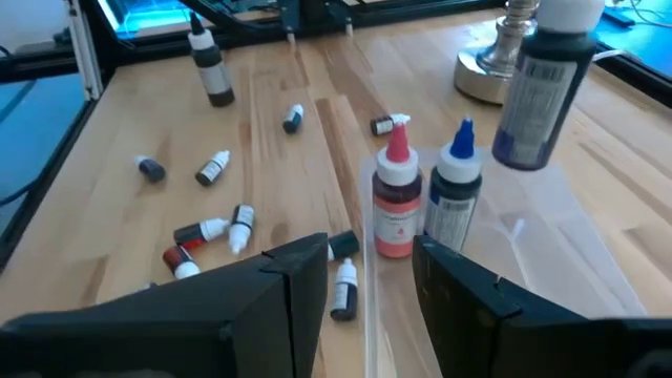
(1) I need the actual distance from the white cap at (565, 16) to the red-capped food coloring bottle at (397, 179), not the on-screen one. Reply in plain English.
Solution: Between the white cap at (565, 16) and the red-capped food coloring bottle at (397, 179), the distance is 13.4 centimeters.
(2) Can you tell how far the white cap at (565, 16) is from the camera? Reply in plain English.
Solution: From the lens, the white cap at (565, 16) is about 19.2 centimeters away.
(3) is the red-capped food coloring bottle at (397, 179) thinner than 5 centimeters across
(yes/no)
Solution: yes
